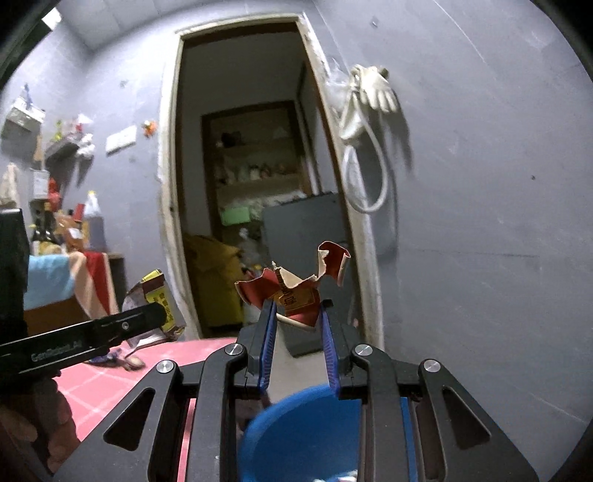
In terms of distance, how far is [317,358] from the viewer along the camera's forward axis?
45.65 inches

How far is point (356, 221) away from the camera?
84.3 centimetres

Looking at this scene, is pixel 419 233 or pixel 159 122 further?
pixel 159 122

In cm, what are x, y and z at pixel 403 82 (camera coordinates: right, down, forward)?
(33.1, -49.9, 49.8)

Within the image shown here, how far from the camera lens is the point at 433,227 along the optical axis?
57.3 cm

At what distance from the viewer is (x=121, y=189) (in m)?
0.718

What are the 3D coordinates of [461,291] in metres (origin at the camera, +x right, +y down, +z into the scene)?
(0.442, 0.116, 0.474)

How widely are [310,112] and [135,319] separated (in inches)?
78.60

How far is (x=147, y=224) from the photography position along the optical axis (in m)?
0.739

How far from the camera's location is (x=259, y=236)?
172.6 centimetres

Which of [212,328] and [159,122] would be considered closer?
[159,122]

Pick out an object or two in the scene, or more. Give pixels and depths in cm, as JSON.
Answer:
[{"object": "crumpled red paper scrap", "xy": [296, 292], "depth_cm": 11.7}]

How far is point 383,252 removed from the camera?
0.822 meters

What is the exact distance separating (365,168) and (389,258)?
0.357 meters

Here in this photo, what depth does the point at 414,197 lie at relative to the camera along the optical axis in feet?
2.086

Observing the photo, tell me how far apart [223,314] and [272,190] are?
3.893ft

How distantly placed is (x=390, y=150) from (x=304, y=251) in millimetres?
665

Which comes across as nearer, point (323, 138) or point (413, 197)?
point (413, 197)
